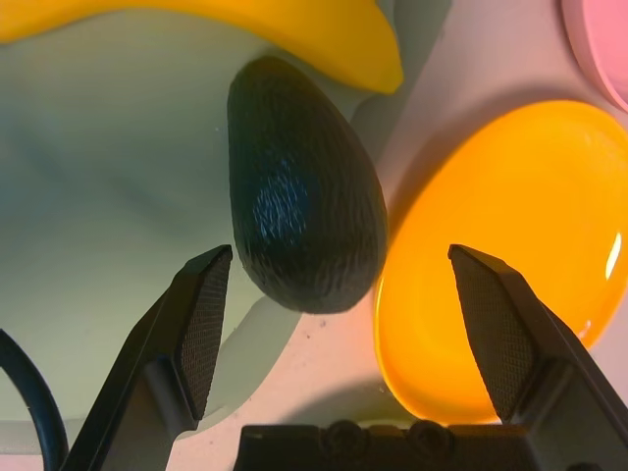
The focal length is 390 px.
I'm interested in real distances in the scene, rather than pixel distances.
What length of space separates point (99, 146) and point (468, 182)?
6.56 inches

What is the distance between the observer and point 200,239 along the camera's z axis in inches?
6.66

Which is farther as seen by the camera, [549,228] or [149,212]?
[549,228]

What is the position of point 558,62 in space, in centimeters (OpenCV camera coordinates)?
(13.1, -9.1, 20.0)

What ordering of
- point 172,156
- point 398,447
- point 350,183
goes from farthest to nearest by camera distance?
point 172,156 > point 350,183 > point 398,447

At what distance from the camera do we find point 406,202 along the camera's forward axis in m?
0.197

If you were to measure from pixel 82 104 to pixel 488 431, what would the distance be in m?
0.156

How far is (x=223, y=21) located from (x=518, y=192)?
16.9cm

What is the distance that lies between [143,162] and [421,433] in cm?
13.7

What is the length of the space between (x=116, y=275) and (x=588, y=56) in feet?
0.796

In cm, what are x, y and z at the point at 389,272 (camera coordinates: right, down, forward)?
(4.1, 1.9, 19.6)

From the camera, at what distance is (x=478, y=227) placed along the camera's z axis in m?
0.209

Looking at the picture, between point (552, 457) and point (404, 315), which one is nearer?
point (552, 457)

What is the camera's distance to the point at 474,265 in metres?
0.112

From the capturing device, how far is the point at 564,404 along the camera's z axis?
7.6 centimetres

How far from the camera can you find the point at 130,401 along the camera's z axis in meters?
0.070

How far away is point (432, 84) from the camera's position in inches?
7.11

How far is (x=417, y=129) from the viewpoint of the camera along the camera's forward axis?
18.6cm

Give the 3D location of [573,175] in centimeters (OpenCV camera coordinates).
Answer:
(14.9, -3.4, 21.5)

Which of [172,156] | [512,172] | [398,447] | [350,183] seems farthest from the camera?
[512,172]

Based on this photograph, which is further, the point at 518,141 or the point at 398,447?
the point at 518,141

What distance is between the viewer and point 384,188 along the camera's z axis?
0.626ft

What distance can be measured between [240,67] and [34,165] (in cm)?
8.5
